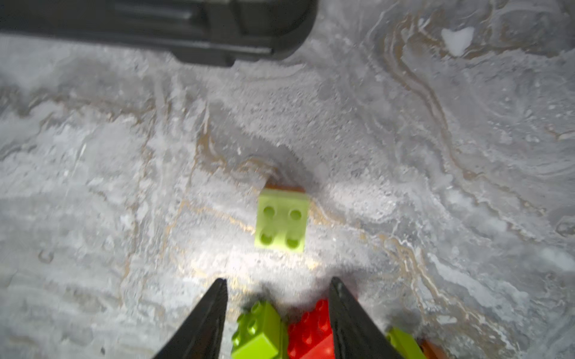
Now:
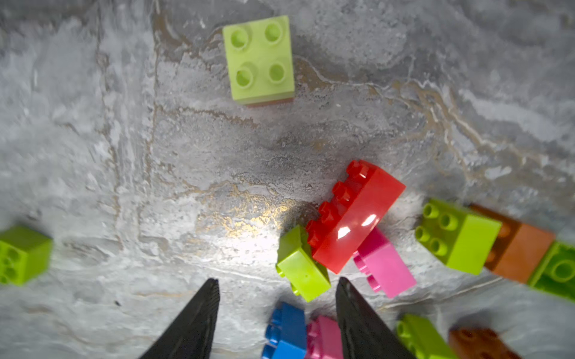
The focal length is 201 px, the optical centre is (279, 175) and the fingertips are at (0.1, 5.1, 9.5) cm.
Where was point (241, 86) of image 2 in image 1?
[263, 242]
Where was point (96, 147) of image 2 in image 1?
[121, 217]
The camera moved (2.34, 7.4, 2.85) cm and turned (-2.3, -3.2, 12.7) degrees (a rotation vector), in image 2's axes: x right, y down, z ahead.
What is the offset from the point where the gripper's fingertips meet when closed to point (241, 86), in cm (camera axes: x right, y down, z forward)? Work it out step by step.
In image 1: (263, 242)
Lens distortion: small
Without the rotation = (263, 242) rotated by (2.3, 3.2, -12.7) degrees = (288, 234)
Shift in y = 234 - 86 = 148 px
Pixels from centre = 234 - 175 = 59 px
Depth = (focal length * move down - pixels from centre * move ahead) / shift = (201 * 7.4 - 59 * 2.85) / 148 = (1487.4 - 168.15) / 148 = 1319.25 / 148 = 8.9 cm
Right of the camera ≈ -1.6 cm
Down from the camera ≈ -3.7 cm
Offset = (right, down, depth) - fingertips = (-1.6, -3.7, 8.9) - (0.1, 5.1, 9.5) = (-1.7, -8.8, -0.6) cm
Between the fingers? no
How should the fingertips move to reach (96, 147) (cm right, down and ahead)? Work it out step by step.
In image 1: (121, 217)
Lens distortion: small
Without the rotation = (121, 217) rotated by (2.3, 3.2, -12.7) degrees = (151, 238)
Shift in y = 238 - 147 = 91 px
Pixels from centre = 238 - 175 = 63 px
Depth = (focal length * move down - pixels from centre * move ahead) / shift = (201 * 7.4 - 63 * 2.85) / 91 = (1487.4 - 179.55) / 91 = 1307.85 / 91 = 14.4 cm
Right of the camera = (x - centre x) * depth / focal length = (96 - 279) * 14.4 / 201 = -13.1 cm
Down from the camera = (y - centre y) * depth / focal length = (147 - 175) * 14.4 / 201 = -2.0 cm
Offset = (right, down, depth) - fingertips = (-13.1, -2.0, 14.4) - (0.1, 5.1, 9.5) = (-13.2, -7.1, 4.9) cm
Between the fingers? no
